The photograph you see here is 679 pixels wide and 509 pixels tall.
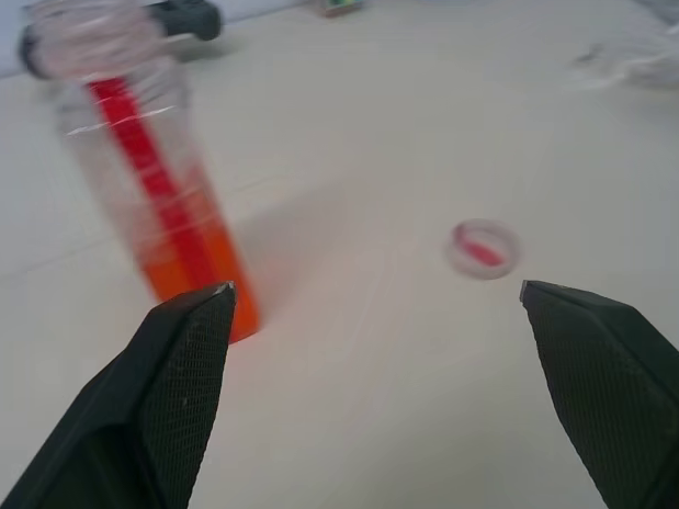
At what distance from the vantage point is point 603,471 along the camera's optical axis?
0.071m

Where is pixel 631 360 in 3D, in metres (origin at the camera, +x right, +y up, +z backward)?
(0.044, -0.016, -0.065)

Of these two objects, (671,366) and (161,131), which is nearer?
(671,366)

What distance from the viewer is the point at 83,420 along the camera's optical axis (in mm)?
58

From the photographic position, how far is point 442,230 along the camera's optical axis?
0.894 ft

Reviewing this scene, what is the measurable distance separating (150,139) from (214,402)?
0.353 ft

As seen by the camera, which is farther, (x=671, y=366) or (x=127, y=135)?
(x=127, y=135)

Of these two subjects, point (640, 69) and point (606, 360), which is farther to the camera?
point (640, 69)

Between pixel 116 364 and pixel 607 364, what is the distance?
7.8 cm

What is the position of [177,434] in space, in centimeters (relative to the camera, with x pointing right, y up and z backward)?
(-2.5, -2.8, -6.7)

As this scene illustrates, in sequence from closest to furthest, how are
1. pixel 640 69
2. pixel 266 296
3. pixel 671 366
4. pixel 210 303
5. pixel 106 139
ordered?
pixel 671 366 → pixel 210 303 → pixel 106 139 → pixel 266 296 → pixel 640 69

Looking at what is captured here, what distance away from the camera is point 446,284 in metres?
0.241

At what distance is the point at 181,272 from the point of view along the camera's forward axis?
0.612ft

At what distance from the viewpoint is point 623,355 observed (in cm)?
6.6

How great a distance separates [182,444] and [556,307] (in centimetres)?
7.4

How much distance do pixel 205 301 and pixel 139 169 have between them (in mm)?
95

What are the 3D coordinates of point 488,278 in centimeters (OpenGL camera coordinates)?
(8.4, -1.3, -24.2)

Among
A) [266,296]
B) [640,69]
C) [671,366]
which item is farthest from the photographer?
[640,69]

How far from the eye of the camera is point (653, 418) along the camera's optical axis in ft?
0.198

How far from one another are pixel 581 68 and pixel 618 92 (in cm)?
5.6

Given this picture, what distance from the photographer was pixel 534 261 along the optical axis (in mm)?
249

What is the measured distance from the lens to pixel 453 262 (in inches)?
9.95

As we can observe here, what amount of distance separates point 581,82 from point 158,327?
1.495 feet
